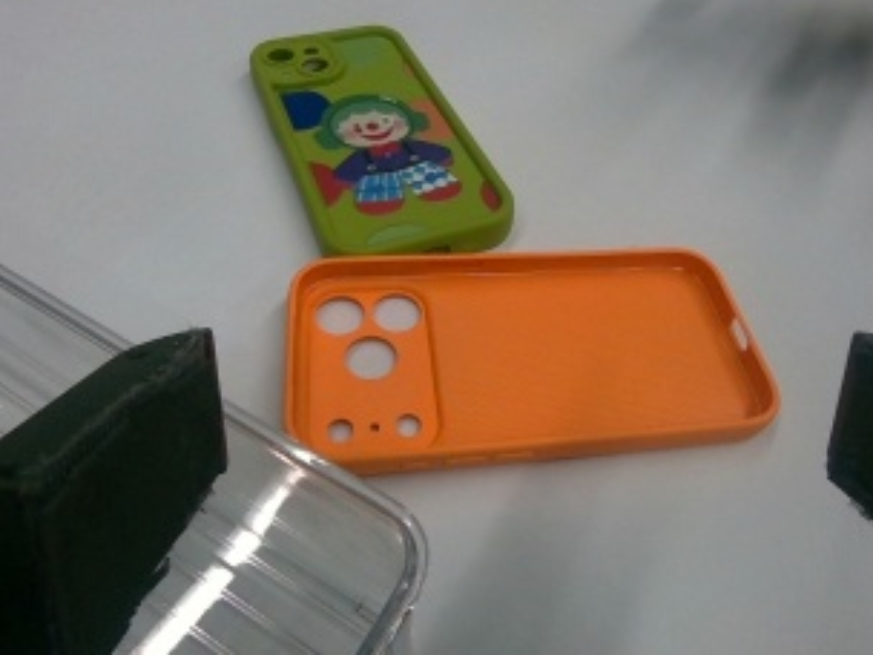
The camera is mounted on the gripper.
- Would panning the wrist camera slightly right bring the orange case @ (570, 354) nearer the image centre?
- Yes.
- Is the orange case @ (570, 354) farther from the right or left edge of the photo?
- Left.
